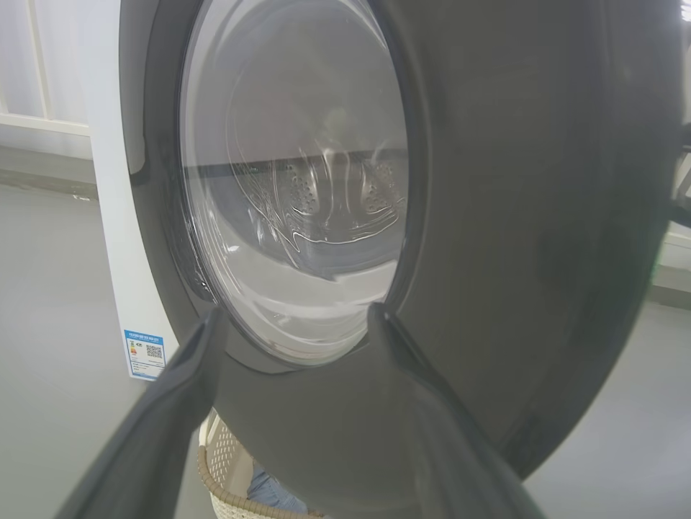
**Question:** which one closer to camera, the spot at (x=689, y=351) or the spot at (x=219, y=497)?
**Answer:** The spot at (x=219, y=497)

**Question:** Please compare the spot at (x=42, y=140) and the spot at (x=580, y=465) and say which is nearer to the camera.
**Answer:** The spot at (x=580, y=465)

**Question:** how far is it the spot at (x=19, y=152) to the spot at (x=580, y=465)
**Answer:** 84.8 inches

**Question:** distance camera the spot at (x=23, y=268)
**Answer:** 33.1 inches

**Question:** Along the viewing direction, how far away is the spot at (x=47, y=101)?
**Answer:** 48.7 inches

